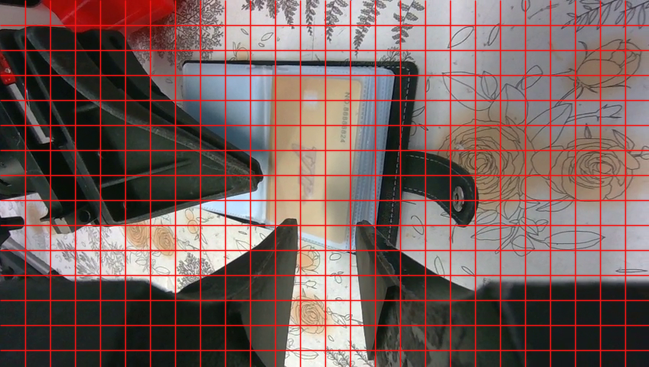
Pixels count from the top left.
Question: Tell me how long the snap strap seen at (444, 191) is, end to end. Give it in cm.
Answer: 3.9cm or so.

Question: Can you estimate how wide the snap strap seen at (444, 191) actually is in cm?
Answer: Probably around 2.1cm.

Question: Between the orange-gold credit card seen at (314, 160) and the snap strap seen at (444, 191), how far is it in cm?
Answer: Around 6.8cm, point to point.

